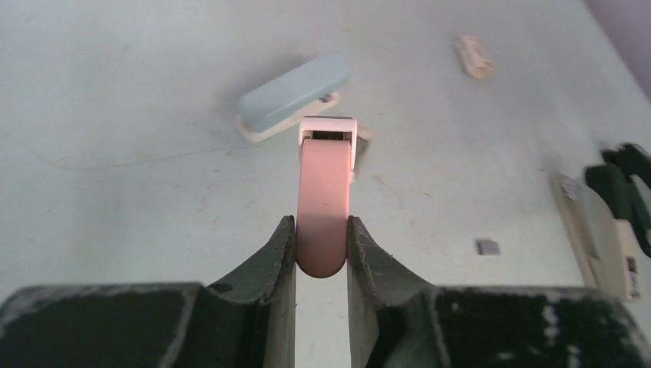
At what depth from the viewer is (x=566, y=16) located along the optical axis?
0.607 meters

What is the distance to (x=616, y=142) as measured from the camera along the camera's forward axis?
49.3cm

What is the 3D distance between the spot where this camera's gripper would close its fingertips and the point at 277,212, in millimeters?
126

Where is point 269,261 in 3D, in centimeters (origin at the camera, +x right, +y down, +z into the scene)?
(-1.6, 2.2, 9.4)

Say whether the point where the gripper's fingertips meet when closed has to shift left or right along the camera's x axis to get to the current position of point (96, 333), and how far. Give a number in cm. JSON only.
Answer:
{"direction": "left", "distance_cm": 2.0}

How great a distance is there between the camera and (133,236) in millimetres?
227

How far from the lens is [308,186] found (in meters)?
0.141

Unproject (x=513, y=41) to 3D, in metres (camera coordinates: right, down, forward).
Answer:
(0.287, -0.223, 0.504)

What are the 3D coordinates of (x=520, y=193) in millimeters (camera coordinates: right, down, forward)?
(223, 10, 377)

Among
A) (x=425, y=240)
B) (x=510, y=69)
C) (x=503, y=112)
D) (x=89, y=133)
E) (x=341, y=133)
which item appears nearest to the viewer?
(x=341, y=133)

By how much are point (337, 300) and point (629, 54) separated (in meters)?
0.769

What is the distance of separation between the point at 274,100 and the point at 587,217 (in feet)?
1.192

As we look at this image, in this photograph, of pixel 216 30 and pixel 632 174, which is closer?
pixel 216 30

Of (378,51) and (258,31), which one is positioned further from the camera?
(378,51)

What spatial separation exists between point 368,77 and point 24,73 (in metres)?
0.299

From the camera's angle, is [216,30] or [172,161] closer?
[172,161]

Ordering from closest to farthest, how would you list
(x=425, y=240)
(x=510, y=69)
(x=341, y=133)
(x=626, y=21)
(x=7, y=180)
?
(x=341, y=133) < (x=7, y=180) < (x=425, y=240) < (x=510, y=69) < (x=626, y=21)

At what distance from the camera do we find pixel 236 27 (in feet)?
1.080

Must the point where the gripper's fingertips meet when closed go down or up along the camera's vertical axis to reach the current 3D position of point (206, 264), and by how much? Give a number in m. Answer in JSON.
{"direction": "down", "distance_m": 0.039}

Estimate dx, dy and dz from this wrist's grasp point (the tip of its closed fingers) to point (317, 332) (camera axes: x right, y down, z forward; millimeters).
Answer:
(-6, 91, 94)

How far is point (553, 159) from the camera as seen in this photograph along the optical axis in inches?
16.67

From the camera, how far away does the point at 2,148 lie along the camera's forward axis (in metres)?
0.220

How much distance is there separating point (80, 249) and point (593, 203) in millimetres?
476

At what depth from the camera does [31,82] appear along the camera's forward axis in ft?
0.795

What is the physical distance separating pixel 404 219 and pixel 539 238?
170mm

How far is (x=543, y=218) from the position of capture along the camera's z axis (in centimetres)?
37.5
